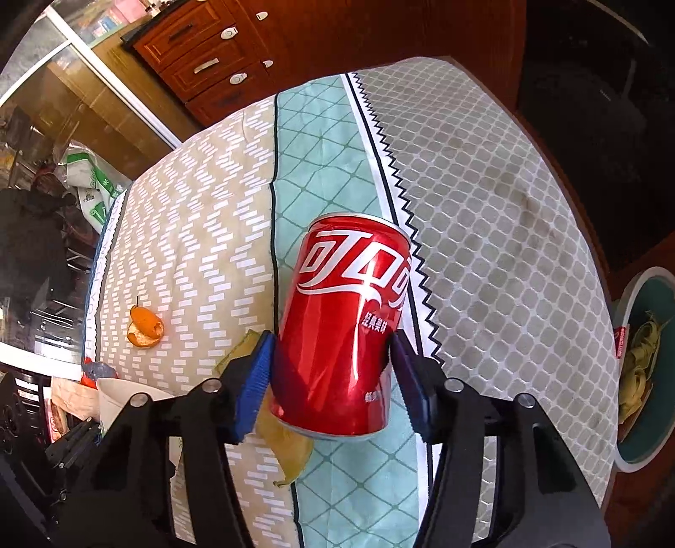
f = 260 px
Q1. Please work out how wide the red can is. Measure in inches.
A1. The red can: about 1.8 inches.

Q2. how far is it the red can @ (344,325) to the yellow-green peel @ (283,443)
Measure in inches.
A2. The distance is about 3.3 inches.

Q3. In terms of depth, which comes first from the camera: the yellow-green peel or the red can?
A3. Should be the red can.

